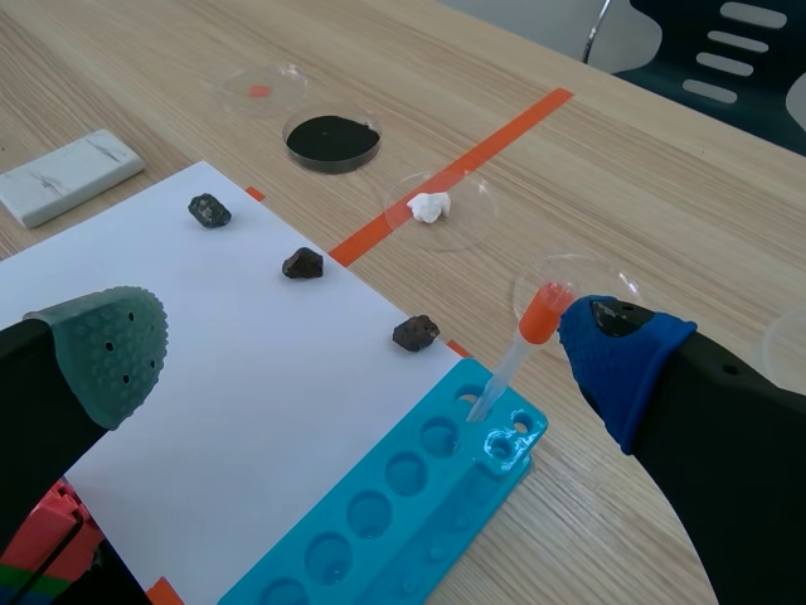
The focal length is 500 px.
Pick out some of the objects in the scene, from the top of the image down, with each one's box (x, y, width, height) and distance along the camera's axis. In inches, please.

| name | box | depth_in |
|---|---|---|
| dark plastic chair | [616, 0, 190, 155] | 34.8 |
| petri dish | [219, 64, 88, 54] | 19.5 |
| petri dish | [282, 103, 100, 71] | 17.9 |
| white paper sheet | [0, 163, 458, 442] | 12.2 |
| petri dish | [384, 170, 115, 81] | 16.1 |
| dark rock | [189, 193, 43, 35] | 14.6 |
| crumpled white tissue | [407, 193, 44, 30] | 15.3 |
| dark rock | [282, 247, 42, 32] | 13.8 |
| petri dish | [513, 253, 131, 107] | 14.6 |
| dark rock | [393, 315, 47, 37] | 12.4 |
| blue plastic tube rack | [219, 359, 328, 246] | 10.0 |

